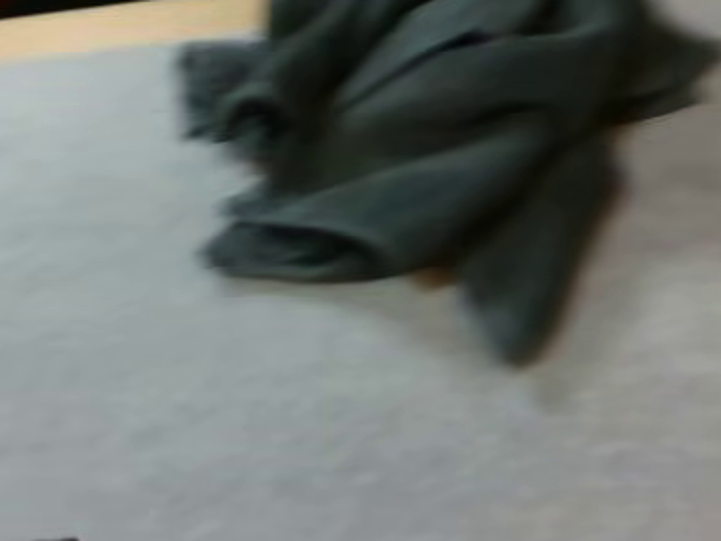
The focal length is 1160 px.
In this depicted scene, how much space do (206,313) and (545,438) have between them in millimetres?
186

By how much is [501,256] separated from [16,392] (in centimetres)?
23.8

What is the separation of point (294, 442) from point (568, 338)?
0.396ft

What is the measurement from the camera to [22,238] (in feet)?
2.12

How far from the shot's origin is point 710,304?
476mm

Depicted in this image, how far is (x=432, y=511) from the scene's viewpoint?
0.43 metres

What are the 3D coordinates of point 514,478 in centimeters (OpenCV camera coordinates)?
(5.8, 7.8, 43.7)

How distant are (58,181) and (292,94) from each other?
182 millimetres

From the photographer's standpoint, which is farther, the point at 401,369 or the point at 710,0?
the point at 710,0

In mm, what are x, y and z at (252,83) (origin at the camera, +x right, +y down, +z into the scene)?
(-52, -90, 572)

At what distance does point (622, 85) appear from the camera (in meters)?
0.56

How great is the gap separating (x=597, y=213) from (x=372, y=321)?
0.362 feet

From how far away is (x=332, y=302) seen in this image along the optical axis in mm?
534

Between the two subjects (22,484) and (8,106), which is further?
(8,106)

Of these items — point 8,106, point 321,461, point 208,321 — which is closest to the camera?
point 321,461

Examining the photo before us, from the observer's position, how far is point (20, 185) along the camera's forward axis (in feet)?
2.26

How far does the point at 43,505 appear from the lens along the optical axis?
49.2 cm

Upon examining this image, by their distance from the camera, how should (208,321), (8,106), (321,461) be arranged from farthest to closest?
1. (8,106)
2. (208,321)
3. (321,461)

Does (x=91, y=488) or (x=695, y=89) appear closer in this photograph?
(x=91, y=488)

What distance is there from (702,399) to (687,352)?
0.03 metres

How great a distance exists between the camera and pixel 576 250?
0.50 metres

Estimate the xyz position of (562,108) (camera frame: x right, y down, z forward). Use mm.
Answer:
(90, -72, 530)

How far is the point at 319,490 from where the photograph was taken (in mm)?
457
